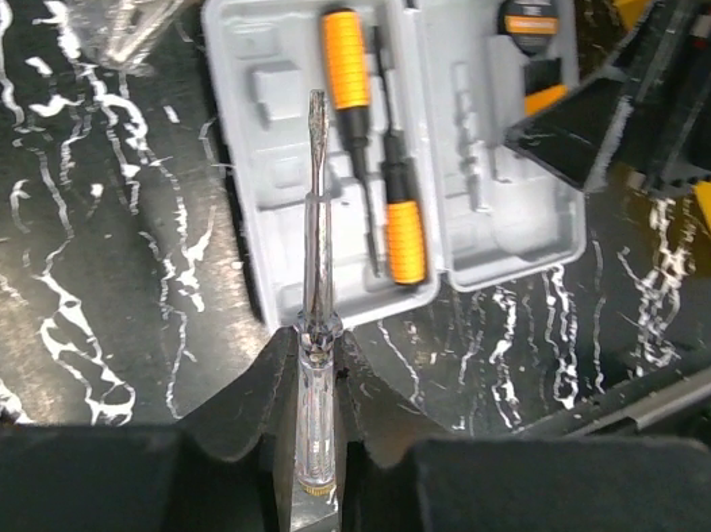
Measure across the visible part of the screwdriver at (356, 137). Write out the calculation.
Actual size ≈ 16.2 cm
Opposite edges: (338, 8), (375, 274)
Size in the image = √((375 - 338)² + (274 - 8)²) = 269 px
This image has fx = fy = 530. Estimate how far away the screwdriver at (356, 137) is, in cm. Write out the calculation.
Depth = focal length · actual size / size in the image = 530 · 16.2 / 269 = 31.9 cm
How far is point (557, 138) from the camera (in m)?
0.316
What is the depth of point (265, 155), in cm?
31.1
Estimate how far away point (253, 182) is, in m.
0.311
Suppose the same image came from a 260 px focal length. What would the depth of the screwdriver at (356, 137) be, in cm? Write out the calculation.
Depth = focal length · actual size / size in the image = 260 · 16.2 / 269 = 15.7 cm
